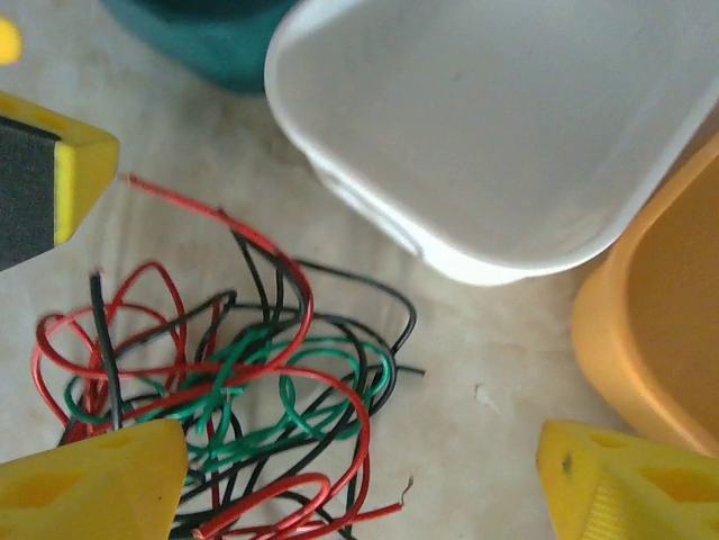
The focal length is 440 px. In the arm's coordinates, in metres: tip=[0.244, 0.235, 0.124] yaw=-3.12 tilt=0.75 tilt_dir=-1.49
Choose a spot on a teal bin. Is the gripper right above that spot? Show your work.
Teal bin: pixel (218, 38)
Where the gripper would land: (373, 428)
Gap right in the picture ~ -0.065 m
Gap up in the picture ~ 0.166 m
Picture right, in the arm's axes = (cos(yaw), sin(yaw)) = (cos(-3.12), sin(-3.12)) = (-1.000, -0.022)
Picture up, in the arm's axes = (-sin(yaw), cos(yaw)) = (0.022, -1.000)
Move = gap right * picture right + gap up * picture up = -0.065 * (-1.000, -0.022) + 0.166 * (0.022, -1.000) = (0.069, -0.165) m
New position = tip + move = (0.244, 0.235) + (0.069, -0.165) = (0.313, 0.070) m
Distance to move = sqrt(0.069**2 + (-0.165)**2) = 0.179 m
Lined up (within 0.02 m)? 0.179 >= 0.02, so no
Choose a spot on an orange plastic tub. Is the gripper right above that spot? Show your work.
Orange plastic tub: pixel (645, 325)
Where the gripper would land: (373, 428)
Gap right in the picture ~ 0.130 m
Gap up in the picture ~ 0.044 m
Picture right, in the arm's axes = (cos(yaw), sin(yaw)) = (cos(-3.12), sin(-3.12)) = (-1.000, -0.022)
Picture up, in the arm's axes = (-sin(yaw), cos(yaw)) = (0.022, -1.000)
Move = gap right * picture right + gap up * picture up = 0.130 * (-1.000, -0.022) + 0.044 * (0.022, -1.000) = (-0.129, -0.047) m
New position = tip + move = (0.244, 0.235) + (-0.129, -0.047) = (0.115, 0.188) m
Distance to move = sqrt((-0.129)**2 + (-0.047)**2) = 0.137 m
Lined up (within 0.02 m)? 0.137 >= 0.02, so no
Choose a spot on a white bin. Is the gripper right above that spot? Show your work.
White bin: pixel (502, 134)
Where the gripper would land: (373, 428)
Gap right in the picture ~ 0.073 m
Gap up in the picture ~ 0.150 m
Picture right, in the arm's axes = (cos(yaw), sin(yaw)) = (cos(-3.12), sin(-3.12)) = (-1.000, -0.022)
Picture up, in the arm's axes = (-sin(yaw), cos(yaw)) = (0.022, -1.000)
Move = gap right * picture right + gap up * picture up = 0.073 * (-1.000, -0.022) + 0.150 * (0.022, -1.000) = (-0.070, -0.152) m
New position = tip + move = (0.244, 0.235) + (-0.070, -0.152) = (0.174, 0.083) m
Distance to move = sqrt((-0.070)**2 + (-0.152)**2) = 0.167 m
Lined up (within 0.02 m)? 0.167 >= 0.02, so no
